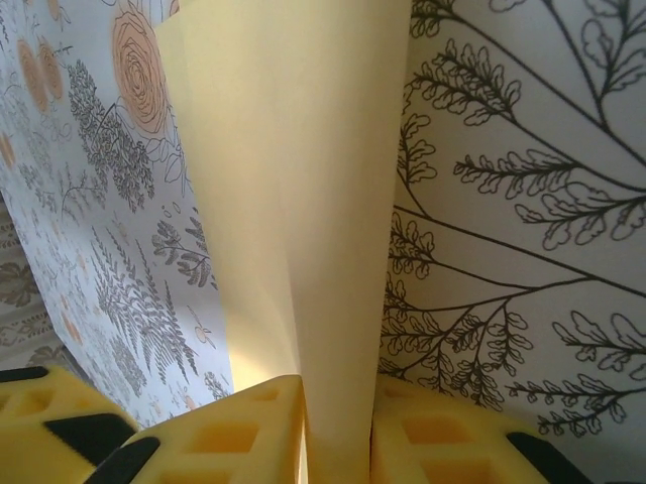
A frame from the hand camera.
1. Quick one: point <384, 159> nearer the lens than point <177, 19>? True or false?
true
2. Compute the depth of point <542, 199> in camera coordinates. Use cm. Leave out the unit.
5.8
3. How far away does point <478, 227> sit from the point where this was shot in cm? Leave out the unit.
6.6
